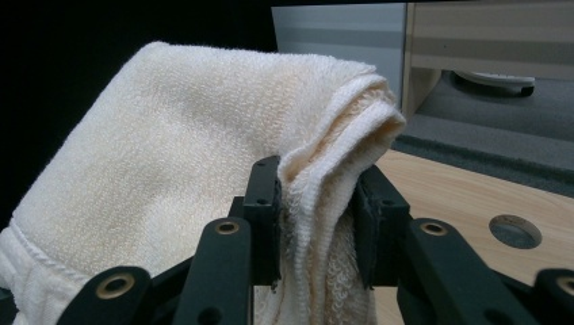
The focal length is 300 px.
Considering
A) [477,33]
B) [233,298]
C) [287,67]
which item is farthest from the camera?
[477,33]

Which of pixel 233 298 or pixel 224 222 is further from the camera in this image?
pixel 224 222

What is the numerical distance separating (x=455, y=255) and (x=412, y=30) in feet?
4.61

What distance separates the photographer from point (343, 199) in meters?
0.09

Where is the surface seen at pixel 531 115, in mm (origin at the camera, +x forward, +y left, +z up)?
(1390, -1166, 221)

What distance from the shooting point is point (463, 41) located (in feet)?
3.80

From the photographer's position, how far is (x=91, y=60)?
885 millimetres

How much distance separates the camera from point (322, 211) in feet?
0.28

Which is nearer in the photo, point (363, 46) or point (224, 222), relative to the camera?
point (224, 222)

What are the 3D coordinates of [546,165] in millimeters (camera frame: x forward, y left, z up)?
(1157, -1029, -15)

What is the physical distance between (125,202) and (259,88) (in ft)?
0.28

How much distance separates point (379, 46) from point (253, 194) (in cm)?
143.8

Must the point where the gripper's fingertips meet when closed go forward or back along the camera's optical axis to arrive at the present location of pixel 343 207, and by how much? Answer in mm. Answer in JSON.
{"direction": "back", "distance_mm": 27}

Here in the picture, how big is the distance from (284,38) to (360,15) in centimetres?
44.4

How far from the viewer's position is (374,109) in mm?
85

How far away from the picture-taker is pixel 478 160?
1.25 m

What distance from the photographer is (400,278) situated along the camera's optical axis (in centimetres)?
7.5

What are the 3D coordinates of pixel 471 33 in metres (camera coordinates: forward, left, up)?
(1.127, -0.716, 0.498)

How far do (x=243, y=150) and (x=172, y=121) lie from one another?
0.158ft

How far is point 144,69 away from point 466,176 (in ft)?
1.41

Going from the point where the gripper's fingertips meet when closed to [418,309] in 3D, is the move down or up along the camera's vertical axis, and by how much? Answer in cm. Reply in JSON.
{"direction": "down", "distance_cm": 2.6}

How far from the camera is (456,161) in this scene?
127.3 centimetres

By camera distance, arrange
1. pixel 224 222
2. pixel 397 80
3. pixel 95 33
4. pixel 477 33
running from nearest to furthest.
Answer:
pixel 224 222, pixel 95 33, pixel 477 33, pixel 397 80

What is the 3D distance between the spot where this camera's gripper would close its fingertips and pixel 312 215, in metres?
0.03

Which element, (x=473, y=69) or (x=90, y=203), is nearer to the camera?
(x=90, y=203)

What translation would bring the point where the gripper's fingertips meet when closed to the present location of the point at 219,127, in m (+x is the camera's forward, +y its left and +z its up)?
(0.016, 0.038, 0.021)

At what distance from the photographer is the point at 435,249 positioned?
6.2cm
